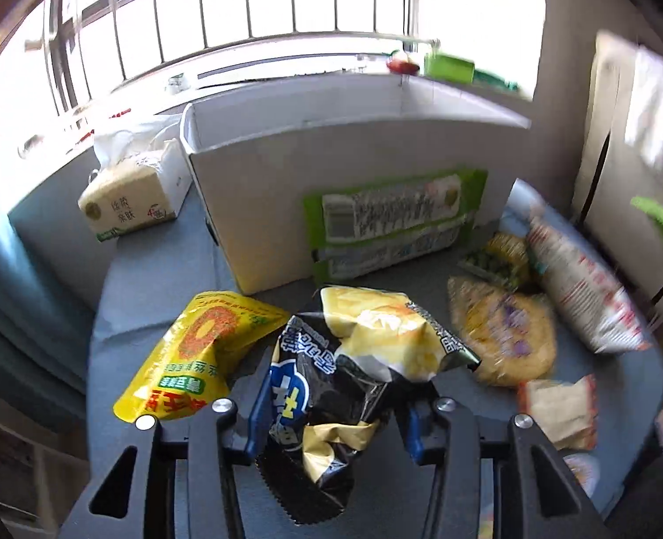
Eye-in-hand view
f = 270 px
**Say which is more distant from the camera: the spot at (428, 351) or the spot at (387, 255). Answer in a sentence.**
It's the spot at (387, 255).

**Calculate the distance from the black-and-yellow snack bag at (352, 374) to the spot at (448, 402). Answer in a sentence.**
I'd say 4 centimetres.

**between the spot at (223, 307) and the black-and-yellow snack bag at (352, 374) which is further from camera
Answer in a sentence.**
The more distant is the spot at (223, 307).

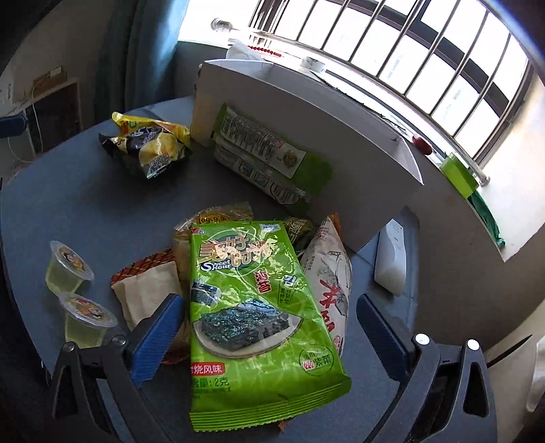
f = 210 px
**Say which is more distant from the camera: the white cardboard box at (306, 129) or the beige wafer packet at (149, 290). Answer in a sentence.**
It's the white cardboard box.

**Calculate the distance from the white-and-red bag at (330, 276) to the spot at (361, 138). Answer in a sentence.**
I'd say 12 centimetres.

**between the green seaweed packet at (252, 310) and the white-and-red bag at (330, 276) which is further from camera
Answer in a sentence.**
The more distant is the white-and-red bag.

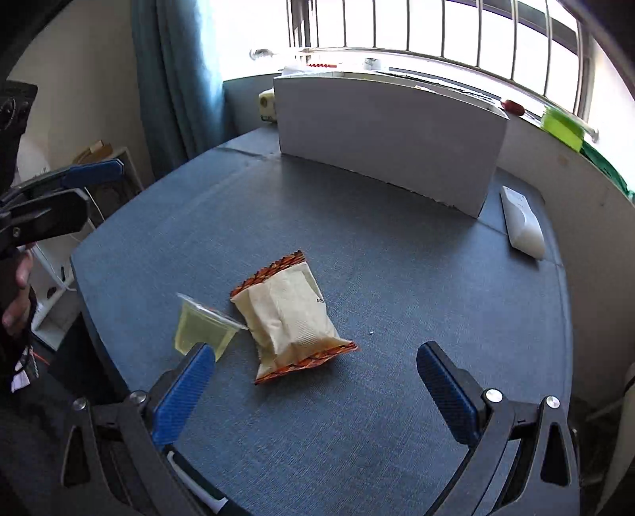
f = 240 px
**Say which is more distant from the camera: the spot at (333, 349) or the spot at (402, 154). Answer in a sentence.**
It's the spot at (402, 154).

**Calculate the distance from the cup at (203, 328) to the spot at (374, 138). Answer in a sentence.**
I'd say 25 centimetres.

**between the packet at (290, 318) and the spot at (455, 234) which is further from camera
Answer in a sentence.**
The more distant is the spot at (455, 234).

